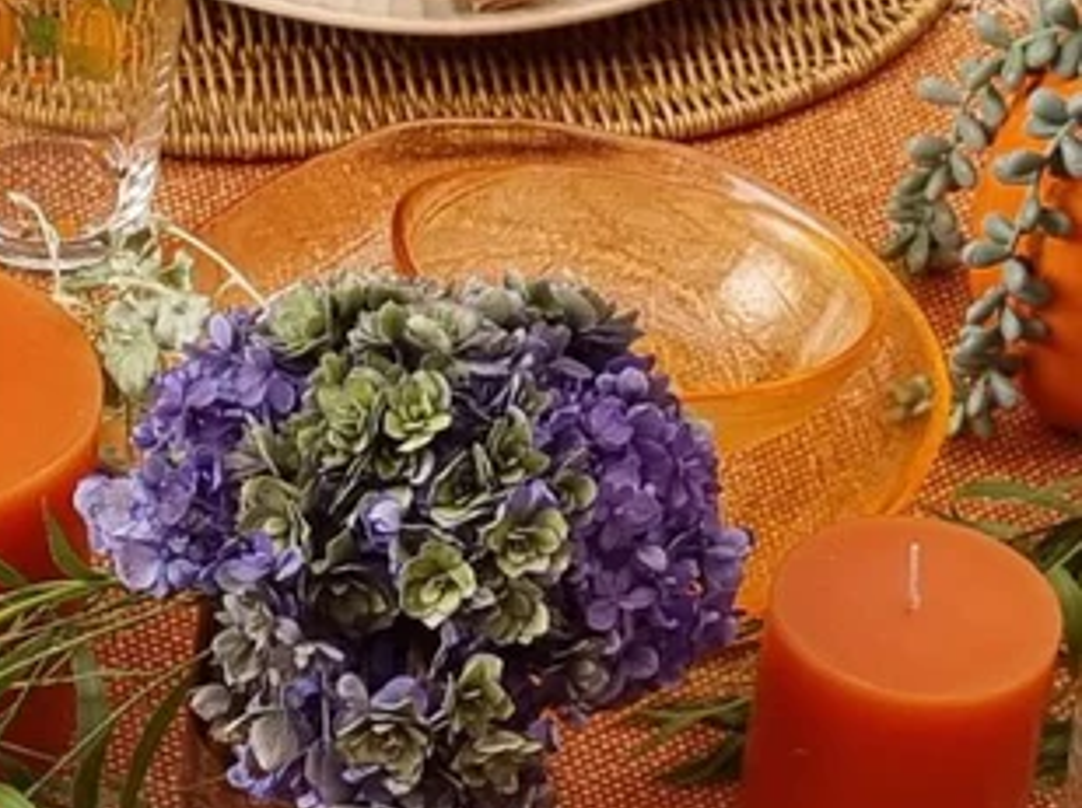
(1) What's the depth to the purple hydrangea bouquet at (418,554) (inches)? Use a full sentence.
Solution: The purple hydrangea bouquet at (418,554) is at a depth of 53.0 in.
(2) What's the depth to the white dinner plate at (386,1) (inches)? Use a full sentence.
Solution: The white dinner plate at (386,1) is at a depth of 67.3 in.
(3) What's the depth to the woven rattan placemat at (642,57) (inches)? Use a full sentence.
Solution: The woven rattan placemat at (642,57) is at a depth of 67.6 in.
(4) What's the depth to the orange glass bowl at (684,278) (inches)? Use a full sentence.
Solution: The orange glass bowl at (684,278) is at a depth of 62.8 in.
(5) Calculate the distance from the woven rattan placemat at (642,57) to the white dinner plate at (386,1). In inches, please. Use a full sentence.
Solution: The actual distance between the woven rattan placemat at (642,57) and the white dinner plate at (386,1) is close to 3.1 in.
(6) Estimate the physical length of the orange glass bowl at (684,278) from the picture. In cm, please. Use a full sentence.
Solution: Along its longest axis, the orange glass bowl at (684,278) measures 19.0 cm.
